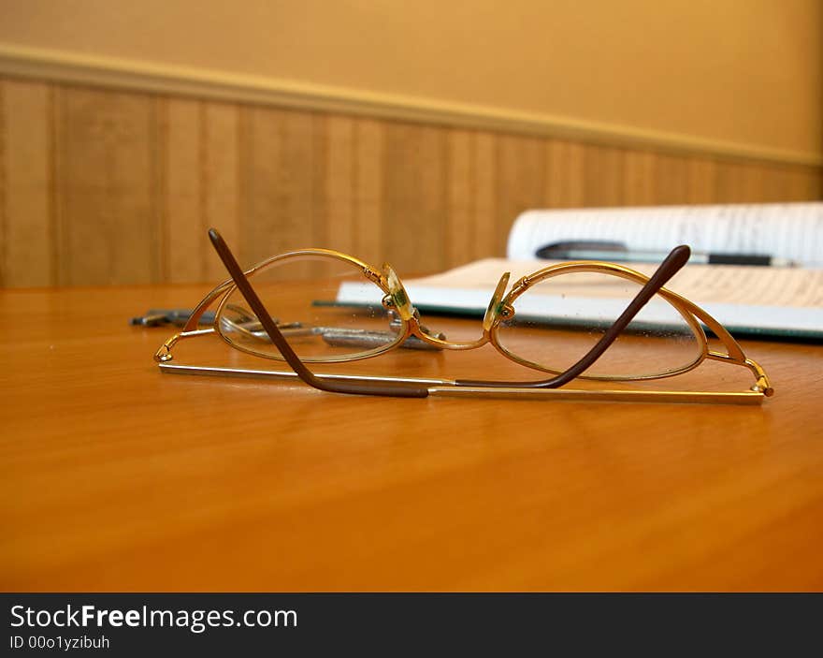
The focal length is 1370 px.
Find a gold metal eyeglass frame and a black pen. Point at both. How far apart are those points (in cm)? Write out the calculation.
Gold metal eyeglass frame: pixel (491, 327), depth ≈ 31.4 cm
Black pen: pixel (647, 254), depth ≈ 58.8 cm
Offset across the image ≈ 8.9 cm
Depth offset = 58.8 − 31.4 = 27.4 cm
Total distance = √(offset across the image² + depth offset²) = √(8.9² + 27.4²) = 28.8 cm
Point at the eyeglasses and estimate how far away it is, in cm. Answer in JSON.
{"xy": [510, 323], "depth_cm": 31.9}
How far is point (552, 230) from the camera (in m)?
0.654
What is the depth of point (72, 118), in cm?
80.5
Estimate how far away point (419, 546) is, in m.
0.215
